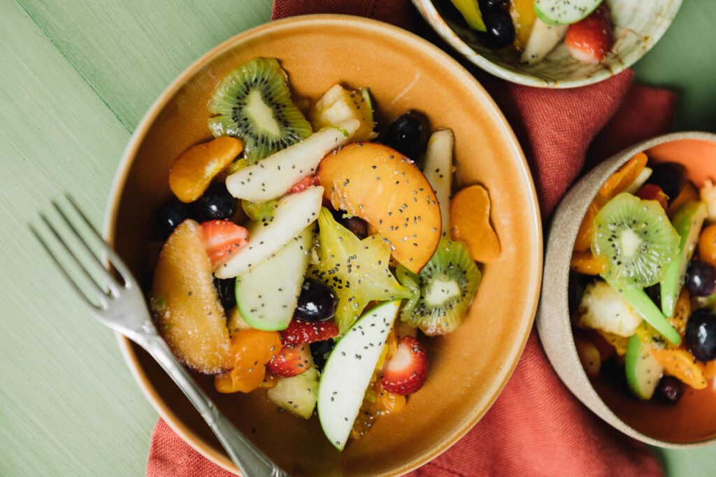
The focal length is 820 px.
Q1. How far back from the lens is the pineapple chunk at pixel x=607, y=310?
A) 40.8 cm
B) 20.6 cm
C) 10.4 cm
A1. A) 40.8 cm

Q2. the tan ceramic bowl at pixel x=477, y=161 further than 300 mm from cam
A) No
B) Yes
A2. B) Yes

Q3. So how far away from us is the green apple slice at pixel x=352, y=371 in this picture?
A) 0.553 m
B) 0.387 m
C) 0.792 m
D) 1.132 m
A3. B) 0.387 m

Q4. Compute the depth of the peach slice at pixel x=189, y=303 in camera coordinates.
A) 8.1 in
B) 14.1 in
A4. B) 14.1 in

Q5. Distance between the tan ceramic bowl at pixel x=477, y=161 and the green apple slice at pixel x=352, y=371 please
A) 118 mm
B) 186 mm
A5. A) 118 mm

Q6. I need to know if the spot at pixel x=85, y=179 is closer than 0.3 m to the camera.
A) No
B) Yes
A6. A) No

